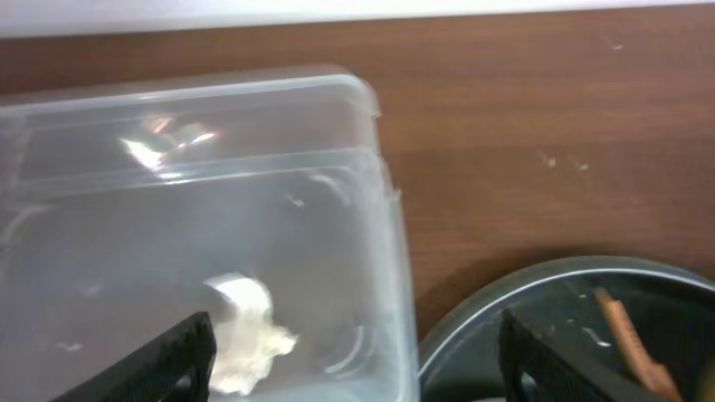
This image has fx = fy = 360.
[request] Fingertips to the crumpled white tissue at (251, 334): how far, in cm?
[reply] 16.9
